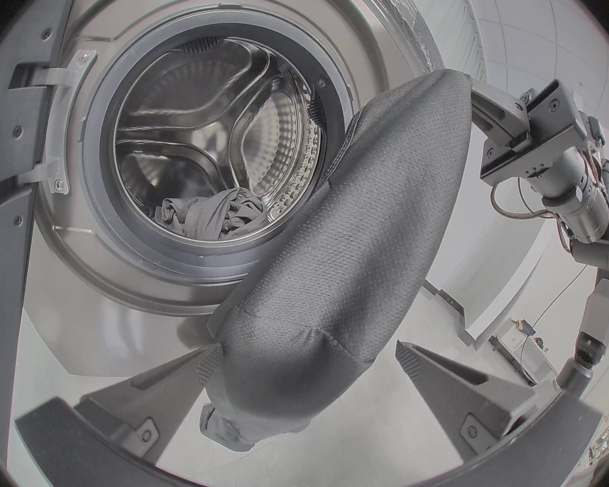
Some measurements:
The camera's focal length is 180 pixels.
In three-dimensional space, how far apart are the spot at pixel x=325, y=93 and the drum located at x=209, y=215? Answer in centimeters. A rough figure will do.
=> My estimate is 30 centimeters.
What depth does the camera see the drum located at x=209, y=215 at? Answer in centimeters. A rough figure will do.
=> The drum located at x=209, y=215 sits about 35 centimeters away.
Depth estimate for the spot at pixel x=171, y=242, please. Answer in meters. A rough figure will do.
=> 0.24 meters from the camera.
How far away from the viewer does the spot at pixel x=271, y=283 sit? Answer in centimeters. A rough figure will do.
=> Close to 9 centimeters.
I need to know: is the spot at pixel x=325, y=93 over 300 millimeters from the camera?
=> no
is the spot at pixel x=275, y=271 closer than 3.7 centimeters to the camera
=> no
